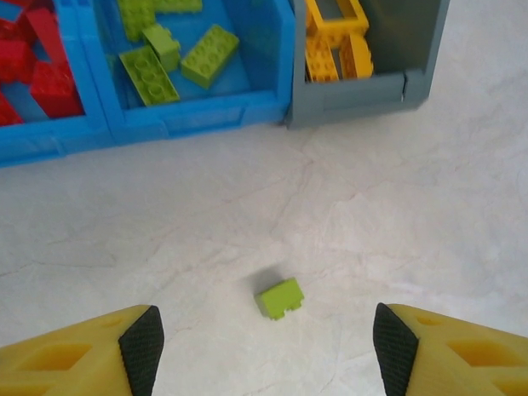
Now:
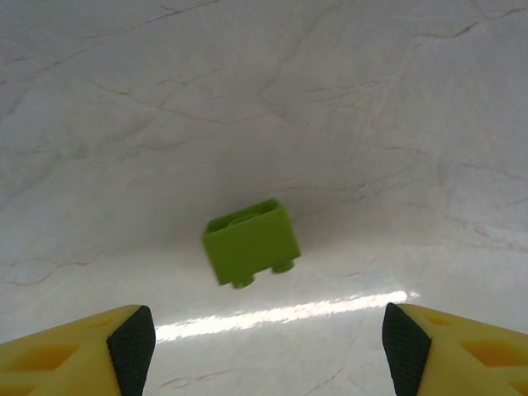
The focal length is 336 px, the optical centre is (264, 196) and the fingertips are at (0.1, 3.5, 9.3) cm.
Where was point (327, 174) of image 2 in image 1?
[306, 266]
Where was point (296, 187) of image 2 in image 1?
[294, 274]
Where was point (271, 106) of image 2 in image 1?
[276, 237]
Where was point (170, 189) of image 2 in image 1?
[233, 282]
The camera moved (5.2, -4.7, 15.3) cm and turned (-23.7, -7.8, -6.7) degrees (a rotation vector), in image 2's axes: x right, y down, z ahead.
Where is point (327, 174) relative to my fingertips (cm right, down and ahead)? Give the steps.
Same point in image 1: (306, 266)
Lens distortion: small
Corrected for the turn = (306, 266) rotated by (23.7, 7.8, 6.7) degrees = (354, 132)
Parallax in y = 132 - 174 = -42 px
Pixels from centre = 132 - 196 = -64 px
Depth = (focal length * move down - pixels from centre * move ahead) / parallax = (336 * (-4.7) - (-64) * 15.3) / (-42) = (-1579.2 - (-979.2)) / (-42) = -600 / (-42) = 14.3 cm
Right of the camera = (x - centre x) * depth / focal length = (327 - 264) * 14.3 / 336 = 2.7 cm
Down from the camera = (y - centre y) * depth / focal length = (174 - 196) * 14.3 / 336 = -0.9 cm
From the fingertips = (right, down, depth) - fingertips = (2.7, -0.9, 14.3) - (0.1, 3.5, 9.3) = (2.6, -4.4, 5.0) cm
Between the fingers? no
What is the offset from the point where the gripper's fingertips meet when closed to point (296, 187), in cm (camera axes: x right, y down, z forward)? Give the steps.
Same point in image 1: (294, 274)
Lens distortion: small
Corrected for the turn = (294, 274) rotated by (23.7, 7.8, 6.7) degrees = (340, 139)
Parallax in y = 139 - 187 = -48 px
Pixels from centre = 139 - 196 = -57 px
Depth = (focal length * move down - pixels from centre * move ahead) / parallax = (336 * (-4.7) - (-57) * 15.3) / (-48) = (-1579.2 - (-872.1)) / (-48) = -707.1 / (-48) = 14.7 cm
Right of the camera = (x - centre x) * depth / focal length = (296 - 264) * 14.7 / 336 = 1.4 cm
Down from the camera = (y - centre y) * depth / focal length = (187 - 196) * 14.7 / 336 = -0.4 cm
From the fingertips = (right, down, depth) - fingertips = (1.4, -0.4, 14.7) - (0.1, 3.5, 9.3) = (1.3, -3.9, 5.4) cm
Between the fingers? no
